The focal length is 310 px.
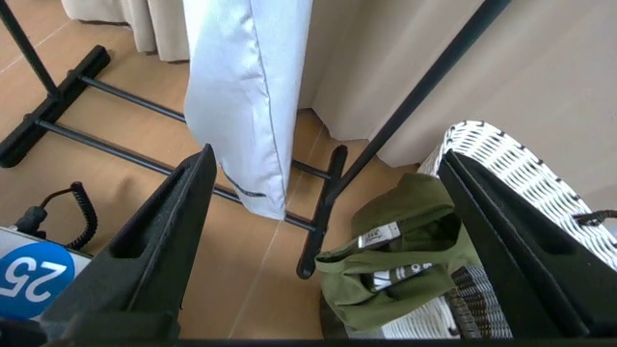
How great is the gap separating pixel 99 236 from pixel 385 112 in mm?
732

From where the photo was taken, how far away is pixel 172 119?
31.67 inches

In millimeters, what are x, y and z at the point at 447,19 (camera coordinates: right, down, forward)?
(278, -299, 606)

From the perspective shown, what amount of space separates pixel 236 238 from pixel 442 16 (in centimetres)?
63.4

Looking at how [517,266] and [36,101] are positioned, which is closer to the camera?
[517,266]

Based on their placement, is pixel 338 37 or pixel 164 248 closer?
pixel 164 248

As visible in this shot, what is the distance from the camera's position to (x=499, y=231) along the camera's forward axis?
0.114 m

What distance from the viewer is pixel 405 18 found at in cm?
61.4

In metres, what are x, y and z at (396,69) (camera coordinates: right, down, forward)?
(0.207, -0.234, 0.709)

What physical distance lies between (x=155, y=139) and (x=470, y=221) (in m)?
0.787

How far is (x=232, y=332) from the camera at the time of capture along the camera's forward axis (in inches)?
25.61

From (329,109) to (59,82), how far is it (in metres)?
0.691

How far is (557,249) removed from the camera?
0.105 m

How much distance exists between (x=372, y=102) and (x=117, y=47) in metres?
0.700

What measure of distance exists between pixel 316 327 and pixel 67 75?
2.824 ft

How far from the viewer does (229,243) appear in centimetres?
71.2

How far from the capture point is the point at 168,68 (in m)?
0.850

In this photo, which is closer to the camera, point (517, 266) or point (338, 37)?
point (517, 266)

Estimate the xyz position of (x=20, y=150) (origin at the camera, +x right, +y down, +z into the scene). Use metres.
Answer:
(-0.637, -0.049, 0.689)

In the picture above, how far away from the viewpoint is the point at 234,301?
67.0cm

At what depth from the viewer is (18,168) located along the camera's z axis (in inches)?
26.82
